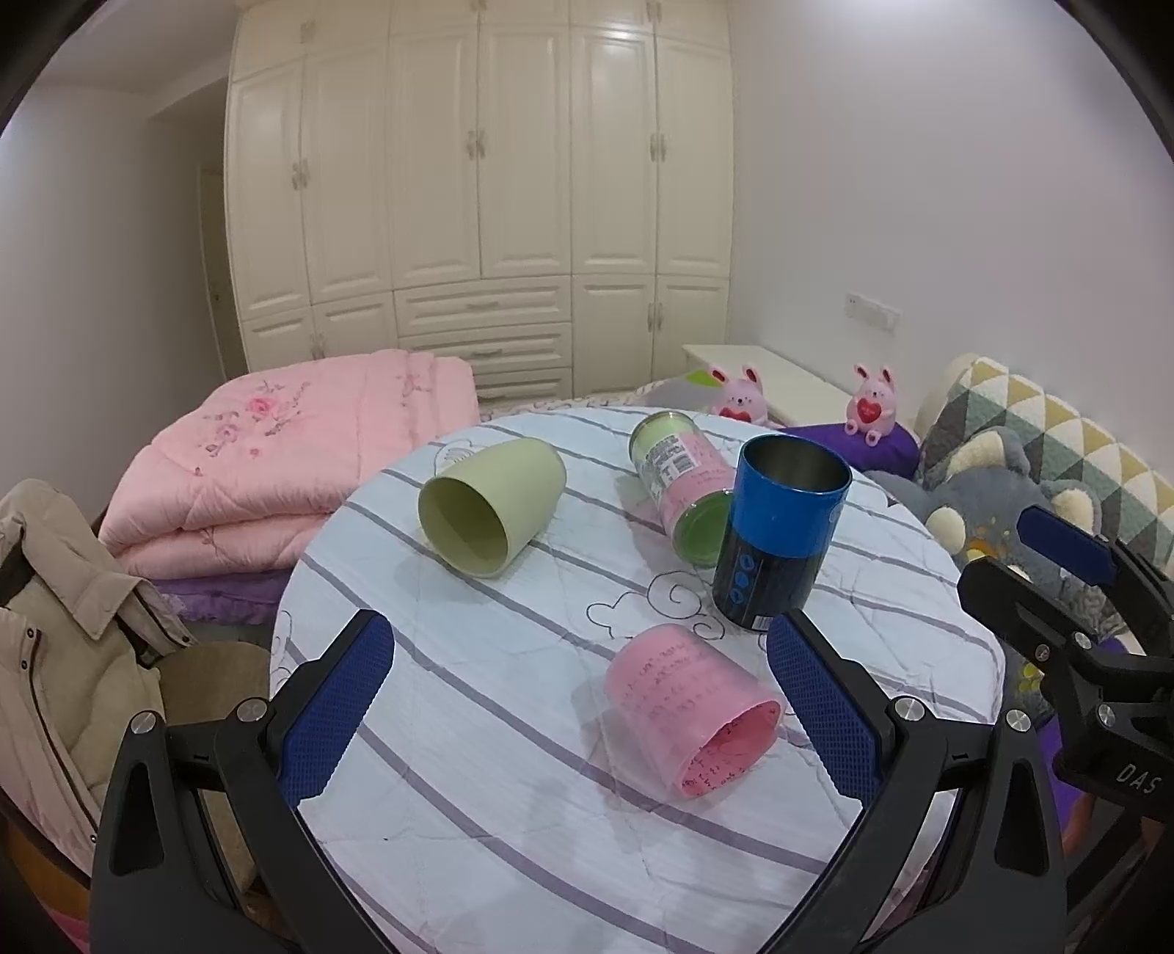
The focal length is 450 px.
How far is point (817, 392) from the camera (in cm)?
134.5
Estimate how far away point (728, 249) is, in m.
1.933
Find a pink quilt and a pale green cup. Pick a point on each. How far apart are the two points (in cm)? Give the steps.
Pink quilt: pixel (234, 488), depth ≈ 69.5 cm
Pale green cup: pixel (491, 492), depth ≈ 28.2 cm
Offset in the image plane ≈ 61.2 cm
Depth offset = 69.5 - 28.2 = 41.3 cm
Distance = √(offset in the image plane² + depth offset²) = √(61.2² + 41.3²) = 73.8 cm
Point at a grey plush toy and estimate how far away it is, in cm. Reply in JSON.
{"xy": [960, 501], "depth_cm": 61.0}
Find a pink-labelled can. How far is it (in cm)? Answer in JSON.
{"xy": [687, 475], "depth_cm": 31.0}
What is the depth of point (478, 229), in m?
1.700
